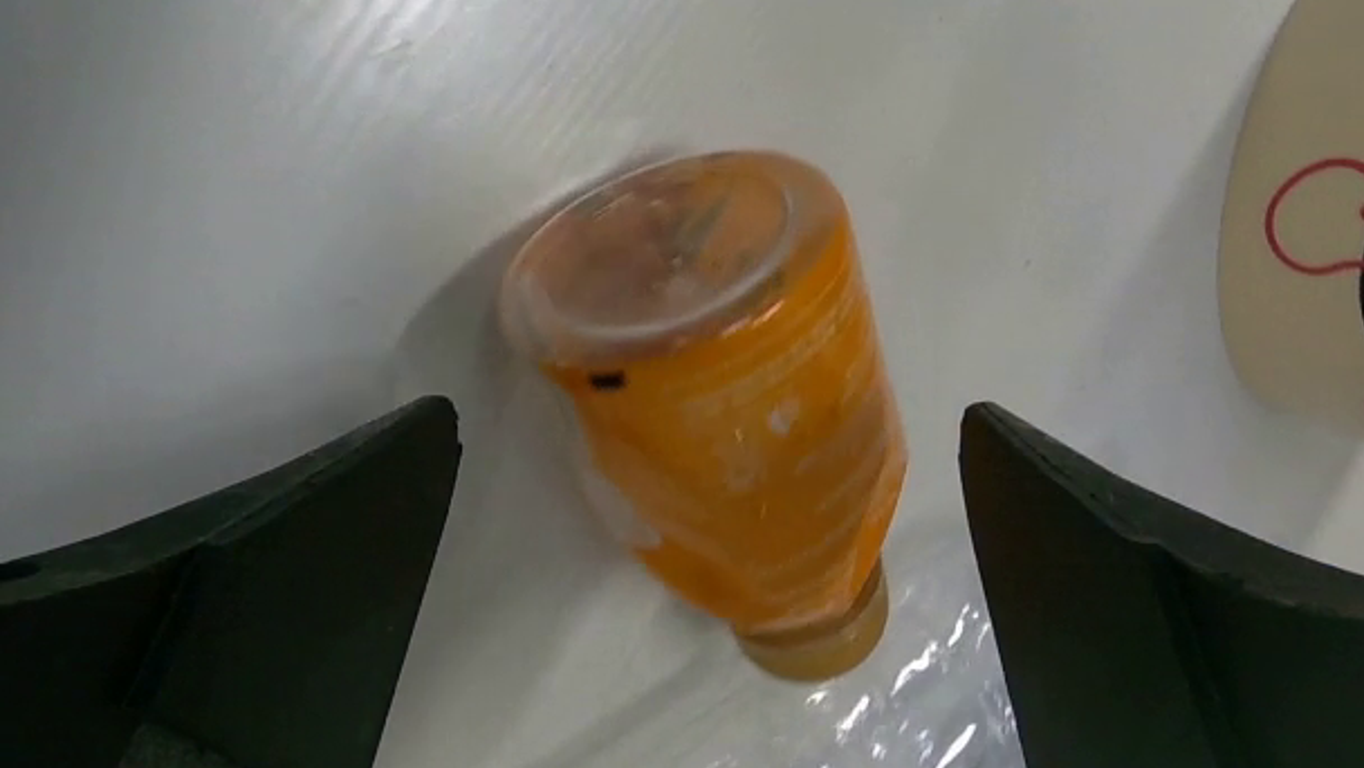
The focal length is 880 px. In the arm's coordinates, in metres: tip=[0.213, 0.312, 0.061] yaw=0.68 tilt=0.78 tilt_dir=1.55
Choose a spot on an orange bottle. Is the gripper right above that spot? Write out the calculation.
Orange bottle: pixel (689, 299)
Spot straight below the gripper: (703, 419)
Offset right in the picture ≈ -0.001 m
Offset up in the picture ≈ 0.020 m
Picture right, in the arm's axes = (cos(yaw), sin(yaw)) = (cos(0.68), sin(0.68)) = (0.778, 0.629)
Picture up, in the arm's axes = (-sin(yaw), cos(yaw)) = (-0.629, 0.778)
Move = offset right × picture right + offset up × picture up = -0.001 × (0.778, 0.629) + 0.020 × (-0.629, 0.778) = (-0.013, 0.015) m
Goal = tip + move = (0.213, 0.312) + (-0.013, 0.015) = (0.200, 0.327) m
Distance to move = √((-0.013)² + 0.015²) = 0.01985 m
Lined up (within 0.02 m)? 0.01985 < 0.02, so yes
